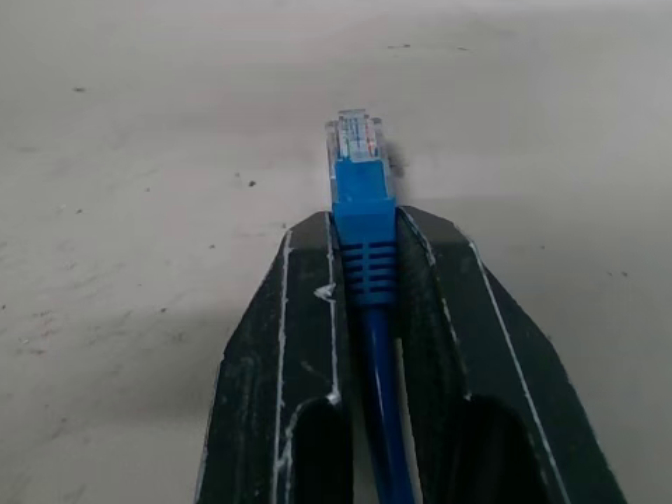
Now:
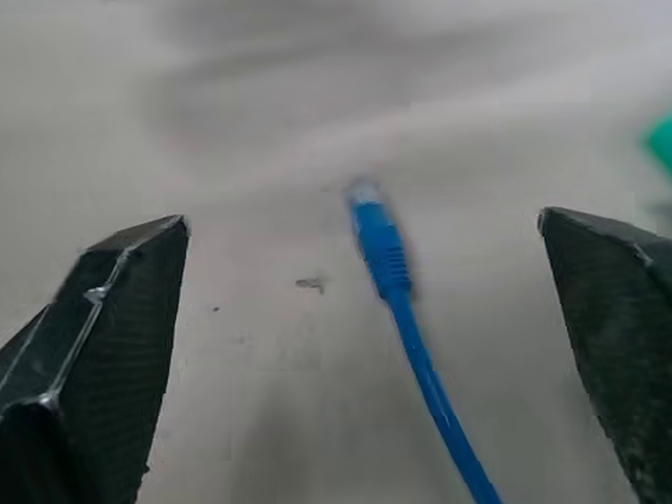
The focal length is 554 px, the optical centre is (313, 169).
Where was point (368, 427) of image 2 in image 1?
hidden
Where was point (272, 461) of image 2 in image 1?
hidden
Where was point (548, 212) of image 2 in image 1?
on the gripper
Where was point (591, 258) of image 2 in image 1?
on the gripper
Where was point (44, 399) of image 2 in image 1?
on the gripper
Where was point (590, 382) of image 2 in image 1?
on the gripper
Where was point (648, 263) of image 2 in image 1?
on the gripper
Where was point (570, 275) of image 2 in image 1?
on the gripper
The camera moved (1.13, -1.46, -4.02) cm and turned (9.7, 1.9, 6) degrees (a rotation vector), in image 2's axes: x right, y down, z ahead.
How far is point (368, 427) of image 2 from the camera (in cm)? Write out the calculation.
Match in image 1: hidden, so can't triangulate
Estimated depth ≈ 11.2 cm
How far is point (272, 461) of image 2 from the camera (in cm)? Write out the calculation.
Match in image 1: hidden, so can't triangulate
Estimated depth ≈ 10.7 cm
